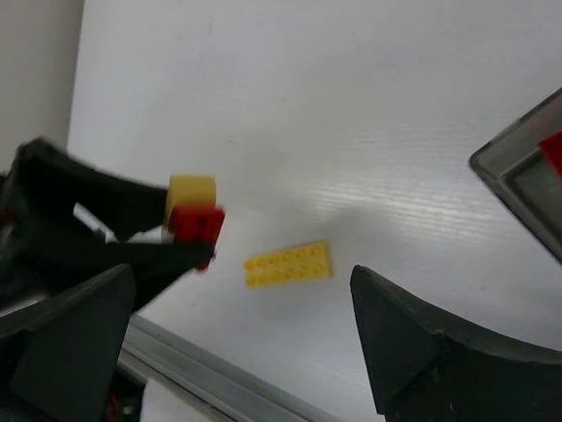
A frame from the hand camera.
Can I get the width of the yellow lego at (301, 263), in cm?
Maybe 3.0 centimeters.
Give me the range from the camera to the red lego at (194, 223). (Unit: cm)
Around 26.0 centimeters.
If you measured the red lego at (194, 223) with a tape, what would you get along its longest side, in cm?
Maybe 3.6 centimeters.
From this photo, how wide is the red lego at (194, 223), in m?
0.025 meters wide.
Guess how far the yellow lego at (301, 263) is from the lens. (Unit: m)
It's 0.353 meters away.
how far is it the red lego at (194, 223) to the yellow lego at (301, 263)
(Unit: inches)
Around 5.1 inches.
